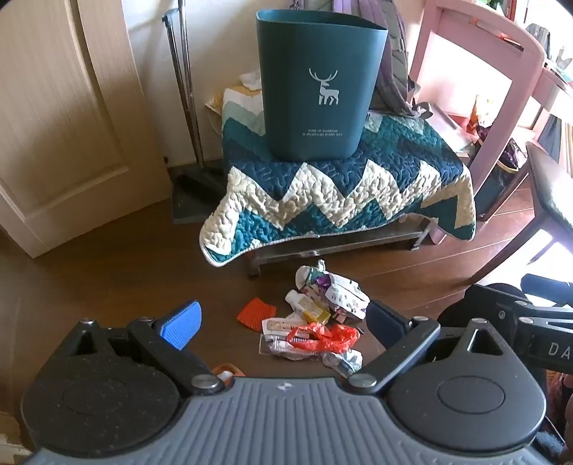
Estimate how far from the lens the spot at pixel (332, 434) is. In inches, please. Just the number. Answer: 1.7
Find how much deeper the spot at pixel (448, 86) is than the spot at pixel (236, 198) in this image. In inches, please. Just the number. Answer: 14.0
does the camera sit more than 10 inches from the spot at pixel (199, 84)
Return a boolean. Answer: true
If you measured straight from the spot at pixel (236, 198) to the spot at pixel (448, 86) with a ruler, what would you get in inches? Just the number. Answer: 41.8
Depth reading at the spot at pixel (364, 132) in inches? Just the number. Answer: 24.4
